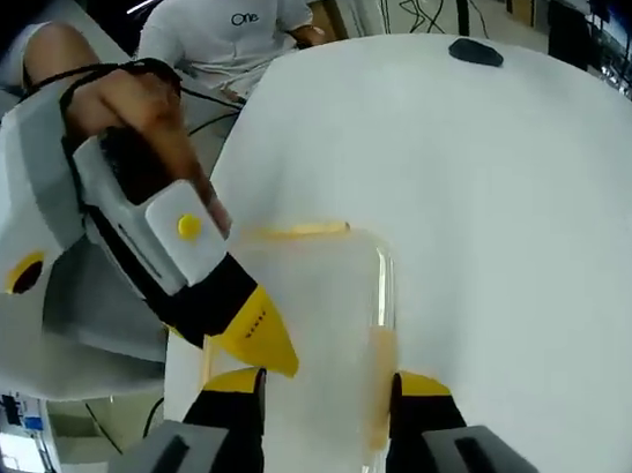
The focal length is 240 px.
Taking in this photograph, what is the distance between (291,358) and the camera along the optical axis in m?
0.112

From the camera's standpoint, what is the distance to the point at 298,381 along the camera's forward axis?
178mm

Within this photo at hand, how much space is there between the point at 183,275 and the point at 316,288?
0.482 ft

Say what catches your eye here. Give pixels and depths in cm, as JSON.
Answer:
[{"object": "container", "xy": [310, 340], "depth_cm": 19.0}]

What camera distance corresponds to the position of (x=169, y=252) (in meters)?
0.066

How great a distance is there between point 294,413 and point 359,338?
0.089m

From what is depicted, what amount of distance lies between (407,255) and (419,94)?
0.234 meters

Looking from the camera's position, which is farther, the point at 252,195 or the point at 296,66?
the point at 296,66

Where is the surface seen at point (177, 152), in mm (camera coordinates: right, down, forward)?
(-53, -33, 78)

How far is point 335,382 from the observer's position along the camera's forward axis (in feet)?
0.553

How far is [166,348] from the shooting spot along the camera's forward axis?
9.35 inches

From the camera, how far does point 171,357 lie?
0.751 feet

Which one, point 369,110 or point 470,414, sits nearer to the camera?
point 470,414

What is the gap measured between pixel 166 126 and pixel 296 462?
0.836ft

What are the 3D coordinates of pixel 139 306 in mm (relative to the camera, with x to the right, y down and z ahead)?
(-230, 85, 245)

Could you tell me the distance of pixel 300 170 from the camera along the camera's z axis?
0.271 m

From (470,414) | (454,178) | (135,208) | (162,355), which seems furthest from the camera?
(162,355)

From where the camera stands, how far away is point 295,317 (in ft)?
0.665
